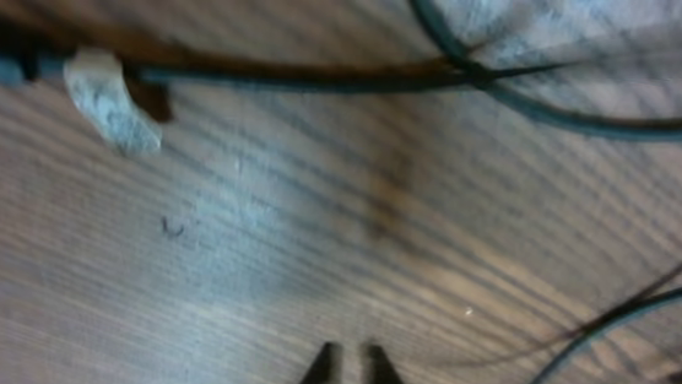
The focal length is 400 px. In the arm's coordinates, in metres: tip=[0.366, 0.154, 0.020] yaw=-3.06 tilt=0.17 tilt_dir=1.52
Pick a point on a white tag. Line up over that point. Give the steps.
White tag: at (125, 124)
Spot straight below the gripper: (355, 285)
Gap right in the picture ~ -0.049 m
Gap up in the picture ~ 0.049 m
Picture right, in the arm's axes = (cos(yaw), sin(yaw)) = (cos(-3.06), sin(-3.06)) = (-0.997, -0.082)
Picture up, in the arm's axes = (-sin(yaw), cos(yaw)) = (0.082, -0.997)
Move = gap right * picture right + gap up * picture up = -0.049 * (-0.997, -0.082) + 0.049 * (0.082, -0.997) = (0.053, -0.045) m
Goal = tip + move = (0.366, 0.154) + (0.053, -0.045) = (0.419, 0.109) m
Length of the move = sqrt(0.053**2 + (-0.045)**2) = 0.070 m
Already lined up (within 0.02 m)? 0.070 >= 0.02, so no
